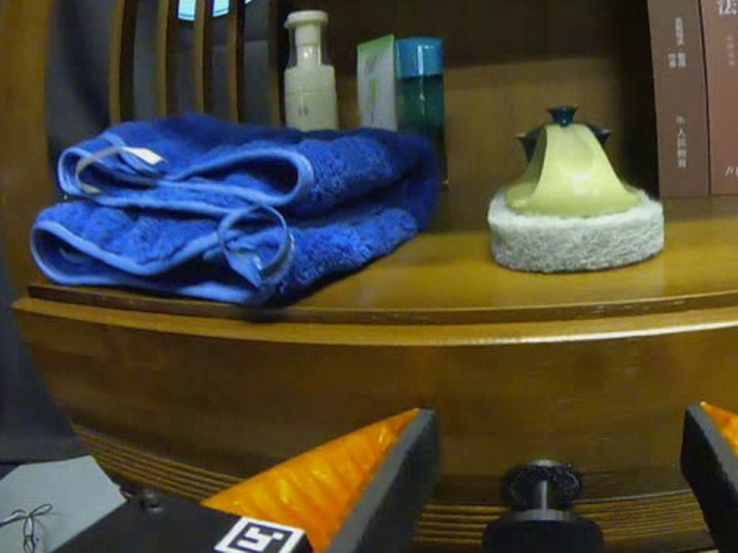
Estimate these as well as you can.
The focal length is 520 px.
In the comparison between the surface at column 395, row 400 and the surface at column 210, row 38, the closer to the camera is the surface at column 395, row 400.
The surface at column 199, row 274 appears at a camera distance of 19.6 centimetres.
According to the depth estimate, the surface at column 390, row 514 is 10.7 centimetres from the camera.
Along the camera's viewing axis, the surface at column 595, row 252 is 17.0 centimetres out.
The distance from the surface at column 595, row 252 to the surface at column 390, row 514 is 12.4 centimetres.
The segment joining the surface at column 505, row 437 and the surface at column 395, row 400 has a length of 3.5 centimetres.
